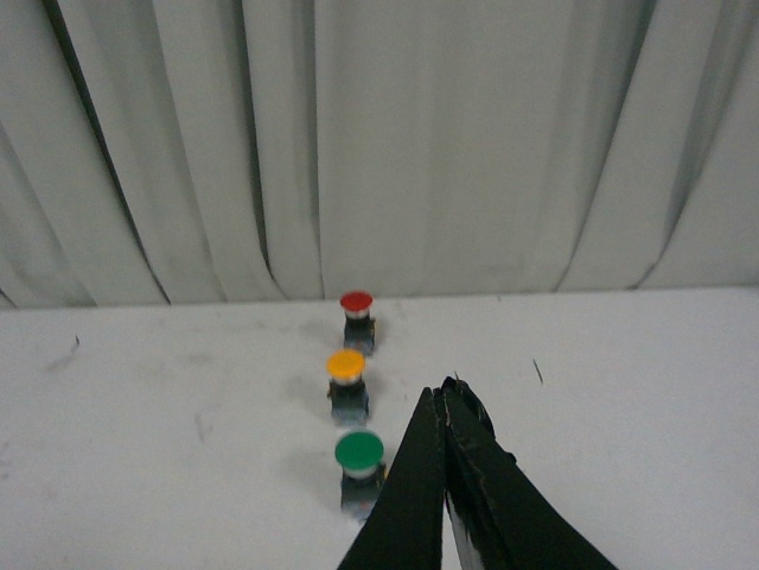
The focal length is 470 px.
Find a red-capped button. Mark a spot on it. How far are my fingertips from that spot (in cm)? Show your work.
Where the fingertips would meet: at (417, 397), depth ≈ 10.0 cm
Red-capped button: at (354, 302), depth ≈ 54.8 cm
Forward = object depth - fingertip depth = 54.8 - 10.0 = 44.8 cm
Right of the fingertips ≈ -3.8 cm
Down from the fingertips ≈ -0.9 cm
Distance = sqrt(forward^2 + right^2 + down^2) = sqrt(44.8^2 + (-3.8)^2 + (-0.9)^2) = 45.0 cm
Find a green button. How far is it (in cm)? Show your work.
Position in the image: (359, 450)
Edge pixels: (336, 450), (383, 450)
Apparent size = 383 - 336 = 47 px
Physical size ≈ 3.7 cm
Depth = focal length * physical size / apparent size = 470 * 3.7 / 47 = 37.0 cm
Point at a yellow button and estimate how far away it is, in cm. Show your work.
Position in the image: (346, 362)
Edge pixels: (326, 364), (364, 364)
Apparent size = 364 - 326 = 38 px
Physical size ≈ 3.6 cm
Depth = focal length * physical size / apparent size = 470 * 3.6 / 38 = 44.5 cm
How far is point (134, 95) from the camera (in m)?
0.504
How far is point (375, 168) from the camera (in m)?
0.551
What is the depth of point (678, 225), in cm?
59.4
